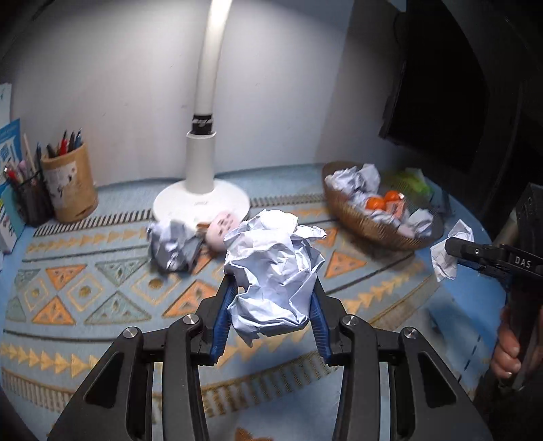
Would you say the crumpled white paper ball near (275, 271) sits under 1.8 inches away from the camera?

No.

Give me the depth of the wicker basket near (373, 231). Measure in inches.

10.5 inches.

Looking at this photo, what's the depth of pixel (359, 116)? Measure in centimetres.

43.7 centimetres.

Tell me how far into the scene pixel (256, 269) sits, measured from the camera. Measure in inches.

3.9 inches.

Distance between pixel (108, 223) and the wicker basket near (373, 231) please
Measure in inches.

15.9 inches.

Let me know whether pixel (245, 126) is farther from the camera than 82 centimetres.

No.

